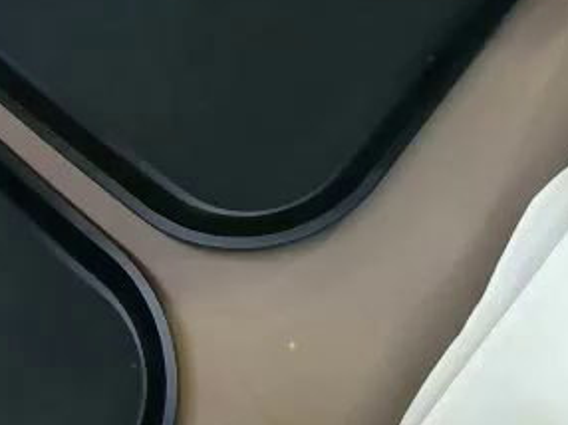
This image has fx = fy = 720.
Taking depth into account, the spot at pixel (x=308, y=6) and the spot at pixel (x=269, y=298) are 11 cm apart.
The spot at pixel (x=62, y=328) appears at a camera distance of 25 cm.
By my estimate, the spot at pixel (x=501, y=382) is 20 cm from the camera.
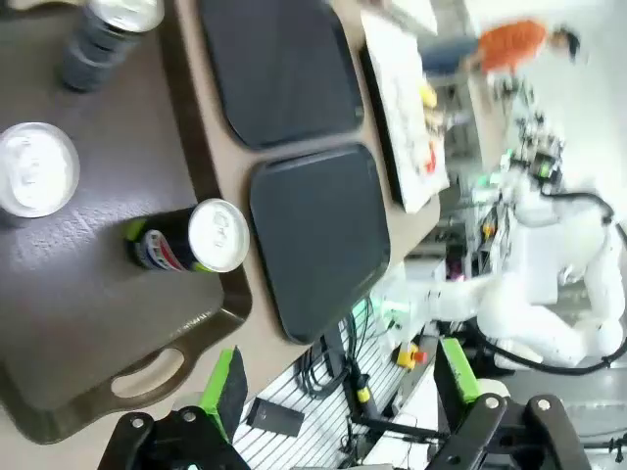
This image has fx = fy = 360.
Taking depth into account, the brown tray located at (x=119, y=324) and the spot at pixel (x=561, y=83) are 415 cm apart.
The brown tray located at (x=119, y=324) appears at a camera distance of 29 cm.
By my estimate, the spot at pixel (x=95, y=256) is 27 cm from the camera.
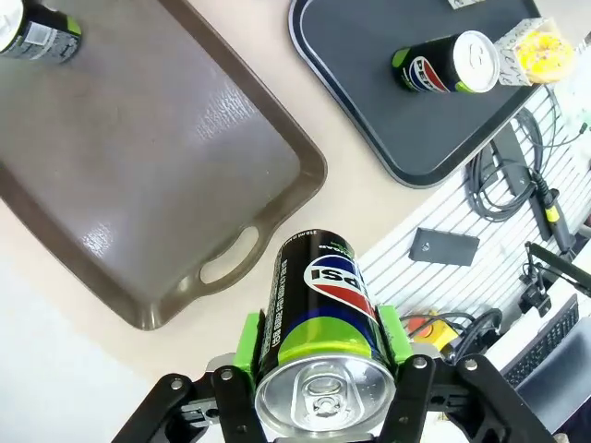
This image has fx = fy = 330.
Taking depth into account, the keyboard located at (x=543, y=347) and the red button located at (x=417, y=325) are 50 cm apart.
The red button located at (x=417, y=325) appears at a camera distance of 62 cm.
By my estimate, the keyboard located at (x=543, y=347) is 73 cm from the camera.
